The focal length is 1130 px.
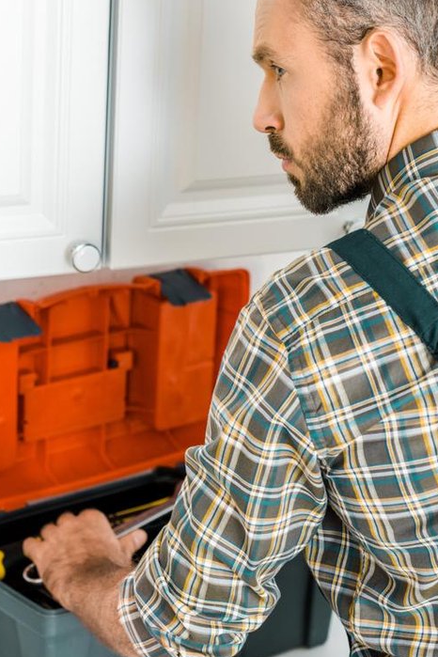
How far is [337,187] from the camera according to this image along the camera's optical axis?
1.07m

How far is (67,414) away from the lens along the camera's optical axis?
1580 millimetres

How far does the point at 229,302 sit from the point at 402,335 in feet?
2.67

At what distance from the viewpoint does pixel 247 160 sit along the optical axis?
1.37m

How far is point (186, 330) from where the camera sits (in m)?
1.65

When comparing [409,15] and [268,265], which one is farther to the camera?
[268,265]

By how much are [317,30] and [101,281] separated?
2.50ft

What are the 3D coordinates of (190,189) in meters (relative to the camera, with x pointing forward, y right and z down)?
(1.34, -0.03, -0.16)

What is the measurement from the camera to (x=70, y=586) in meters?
1.22

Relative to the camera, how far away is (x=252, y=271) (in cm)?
188

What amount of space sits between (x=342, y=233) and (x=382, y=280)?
598mm

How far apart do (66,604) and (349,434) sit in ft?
1.47

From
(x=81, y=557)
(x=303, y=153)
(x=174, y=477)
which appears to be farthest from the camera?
(x=174, y=477)

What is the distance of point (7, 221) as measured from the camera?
122 cm

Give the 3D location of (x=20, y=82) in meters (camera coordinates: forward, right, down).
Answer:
(1.18, -0.21, -0.26)

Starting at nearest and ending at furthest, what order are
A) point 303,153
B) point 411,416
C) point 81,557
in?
point 411,416 < point 303,153 < point 81,557

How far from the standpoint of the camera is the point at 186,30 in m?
1.26

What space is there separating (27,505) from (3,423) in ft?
0.39

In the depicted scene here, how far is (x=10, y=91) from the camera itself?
46.2 inches

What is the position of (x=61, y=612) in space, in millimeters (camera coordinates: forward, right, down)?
(1284, -179, 322)

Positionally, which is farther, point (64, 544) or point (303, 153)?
point (64, 544)

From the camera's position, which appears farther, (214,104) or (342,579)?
(214,104)

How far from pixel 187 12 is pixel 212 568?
0.62 metres
